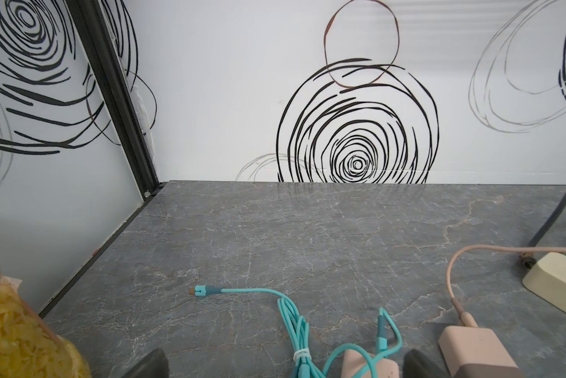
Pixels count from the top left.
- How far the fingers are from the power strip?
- Close to 313 mm.
